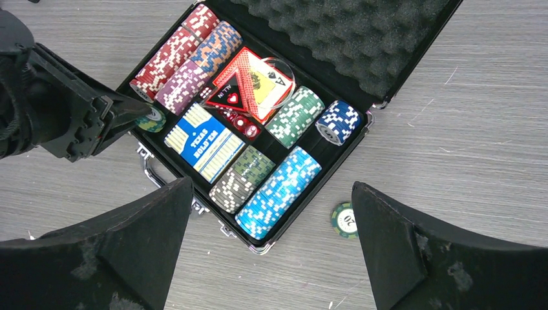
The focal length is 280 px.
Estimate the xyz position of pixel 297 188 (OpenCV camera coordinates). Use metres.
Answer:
(0.024, 0.035, 0.307)

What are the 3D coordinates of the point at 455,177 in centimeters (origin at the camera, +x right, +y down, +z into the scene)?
(20.8, 2.6, 32.1)

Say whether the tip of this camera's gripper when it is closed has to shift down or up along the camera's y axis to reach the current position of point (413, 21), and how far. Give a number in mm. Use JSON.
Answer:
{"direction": "up", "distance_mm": 127}

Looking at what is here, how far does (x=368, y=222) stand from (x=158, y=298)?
0.304ft

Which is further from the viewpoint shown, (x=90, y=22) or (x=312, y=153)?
(x=90, y=22)

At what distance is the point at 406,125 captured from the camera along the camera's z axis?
341 millimetres

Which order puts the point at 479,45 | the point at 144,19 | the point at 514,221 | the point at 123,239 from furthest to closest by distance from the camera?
the point at 144,19, the point at 479,45, the point at 514,221, the point at 123,239

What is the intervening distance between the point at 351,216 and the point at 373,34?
194 mm

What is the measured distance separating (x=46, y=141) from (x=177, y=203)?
18.8 centimetres

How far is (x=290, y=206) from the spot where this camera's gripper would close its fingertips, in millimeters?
176

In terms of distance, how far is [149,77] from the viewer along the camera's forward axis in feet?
1.19

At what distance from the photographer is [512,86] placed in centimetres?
32.9

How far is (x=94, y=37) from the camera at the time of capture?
451 mm

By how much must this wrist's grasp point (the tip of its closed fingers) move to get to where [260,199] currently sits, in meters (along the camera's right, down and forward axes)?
(-0.013, 0.031, 0.158)

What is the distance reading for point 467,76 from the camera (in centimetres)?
34.0

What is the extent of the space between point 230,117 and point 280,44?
10.9 centimetres

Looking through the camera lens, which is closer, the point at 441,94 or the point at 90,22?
the point at 441,94

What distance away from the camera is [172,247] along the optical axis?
125mm

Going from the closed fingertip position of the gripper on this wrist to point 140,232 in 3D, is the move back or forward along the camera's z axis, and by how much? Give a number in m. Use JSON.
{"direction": "back", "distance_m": 0.054}

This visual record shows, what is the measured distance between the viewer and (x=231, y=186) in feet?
1.03

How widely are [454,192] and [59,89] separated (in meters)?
0.41

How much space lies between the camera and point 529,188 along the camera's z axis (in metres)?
0.31

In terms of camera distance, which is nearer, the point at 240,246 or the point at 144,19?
the point at 240,246

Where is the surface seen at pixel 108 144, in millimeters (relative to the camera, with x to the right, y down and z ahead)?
(-183, -12, 304)

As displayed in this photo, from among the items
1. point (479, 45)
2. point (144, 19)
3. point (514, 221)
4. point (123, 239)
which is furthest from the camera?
point (144, 19)

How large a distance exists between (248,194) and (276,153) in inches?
2.33

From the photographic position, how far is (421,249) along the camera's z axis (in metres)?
0.08
